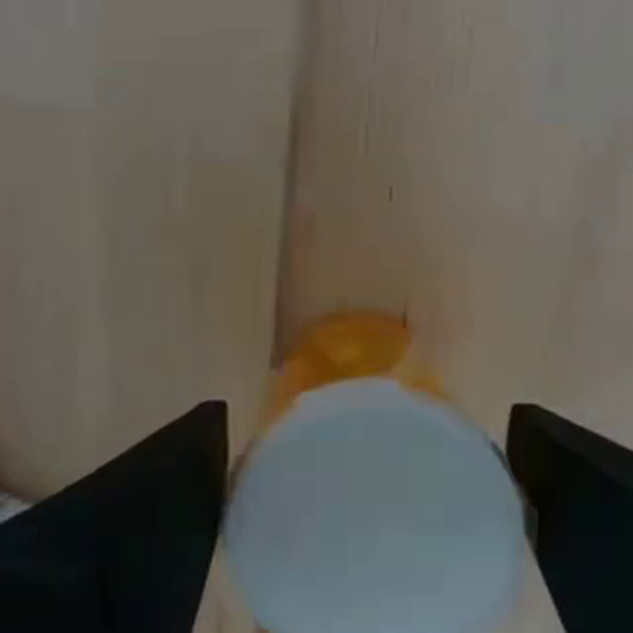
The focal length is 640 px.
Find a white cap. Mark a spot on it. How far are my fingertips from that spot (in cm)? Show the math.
Where the fingertips would meet: pixel (380, 438), depth ≈ 11.0 cm
White cap: pixel (370, 519), depth ≈ 8.9 cm
Ahead = object depth - fingertip depth = 8.9 - 11.0 = -2.1 cm
Right of the fingertips ≈ -0.3 cm
Down from the fingertips ≈ 0.8 cm
Straight-line distance = sqrt(ahead^2 + right^2 + down^2) = sqrt((-2.1)^2 + (-0.3)^2 + 0.8^2) = 2.3 cm
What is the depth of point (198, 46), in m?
0.137
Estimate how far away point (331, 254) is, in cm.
14.9
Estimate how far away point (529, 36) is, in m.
0.136
